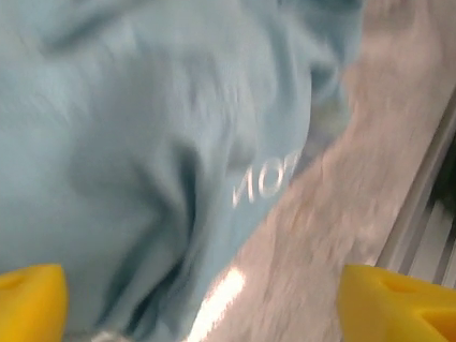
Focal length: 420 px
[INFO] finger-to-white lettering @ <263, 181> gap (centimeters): 11.9
